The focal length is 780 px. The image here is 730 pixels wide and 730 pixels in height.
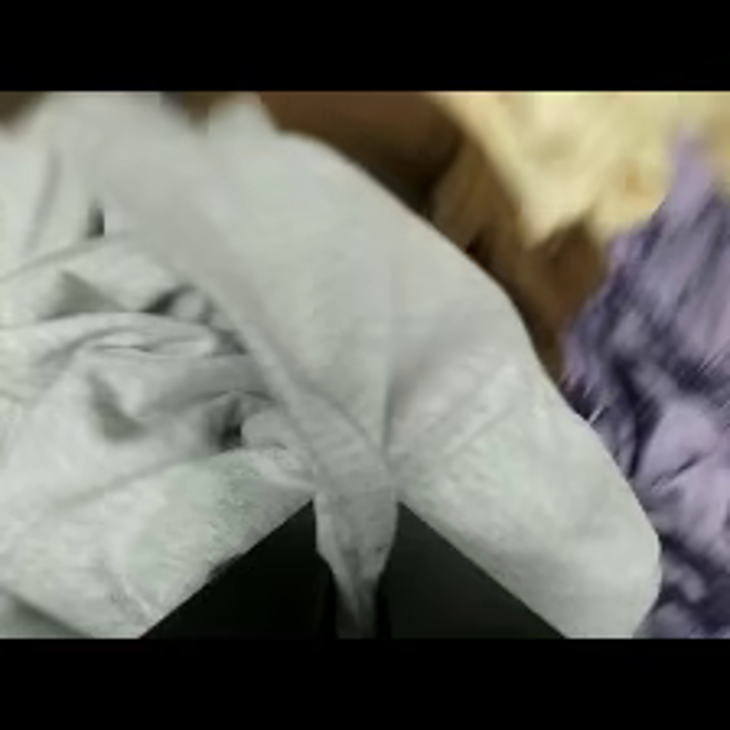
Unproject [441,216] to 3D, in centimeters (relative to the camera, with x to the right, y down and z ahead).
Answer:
(4.9, -8.0, 38.4)

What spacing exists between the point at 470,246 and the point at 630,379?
0.147 metres

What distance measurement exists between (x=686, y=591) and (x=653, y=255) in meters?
0.203

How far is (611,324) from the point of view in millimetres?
462

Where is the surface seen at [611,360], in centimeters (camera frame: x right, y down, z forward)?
(15.9, -1.1, 46.2)

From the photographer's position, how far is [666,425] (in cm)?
47.3

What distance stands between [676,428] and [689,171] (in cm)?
15.7

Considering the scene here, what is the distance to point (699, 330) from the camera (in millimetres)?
477

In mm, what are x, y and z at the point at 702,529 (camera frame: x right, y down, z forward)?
(221, 92, 478)

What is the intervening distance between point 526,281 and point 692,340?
0.138 m

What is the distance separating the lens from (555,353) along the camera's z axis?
42.9 cm

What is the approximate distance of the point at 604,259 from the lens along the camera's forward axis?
453mm

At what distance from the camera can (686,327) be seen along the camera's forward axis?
474 mm

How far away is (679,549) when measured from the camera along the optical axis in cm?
47.0

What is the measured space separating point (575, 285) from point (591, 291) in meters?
0.020

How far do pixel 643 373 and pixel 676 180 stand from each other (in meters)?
0.119

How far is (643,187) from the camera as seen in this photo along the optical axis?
426 mm

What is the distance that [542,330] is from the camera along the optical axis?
0.422 metres
